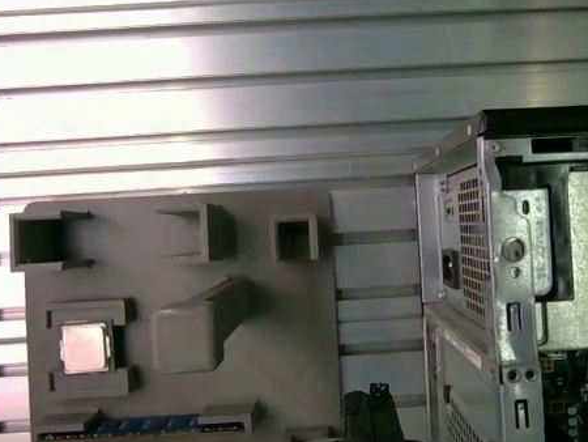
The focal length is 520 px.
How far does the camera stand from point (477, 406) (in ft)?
0.757

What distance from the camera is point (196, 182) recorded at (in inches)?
15.05

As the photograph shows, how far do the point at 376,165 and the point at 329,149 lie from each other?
0.036 meters

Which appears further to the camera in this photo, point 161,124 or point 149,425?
point 161,124

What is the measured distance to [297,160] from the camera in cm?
37.8

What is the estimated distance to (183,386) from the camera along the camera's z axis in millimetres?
374

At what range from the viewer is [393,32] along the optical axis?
375 mm

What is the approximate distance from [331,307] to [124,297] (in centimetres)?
14.6

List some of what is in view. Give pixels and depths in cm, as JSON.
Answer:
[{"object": "slim board", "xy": [144, 424], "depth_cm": 36.2}]

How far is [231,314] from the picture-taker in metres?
0.315

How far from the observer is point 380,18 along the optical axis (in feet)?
1.232

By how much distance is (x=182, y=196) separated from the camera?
1.243 ft

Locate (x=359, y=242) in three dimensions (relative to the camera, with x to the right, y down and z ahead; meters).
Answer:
(0.048, 0.016, 0.374)

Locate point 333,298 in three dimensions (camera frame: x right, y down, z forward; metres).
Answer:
(0.029, 0.055, 0.370)

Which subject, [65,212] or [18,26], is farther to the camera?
[18,26]

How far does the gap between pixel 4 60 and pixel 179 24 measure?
13.1 cm

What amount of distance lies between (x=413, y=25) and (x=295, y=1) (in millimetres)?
89

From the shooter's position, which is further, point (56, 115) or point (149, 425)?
point (56, 115)
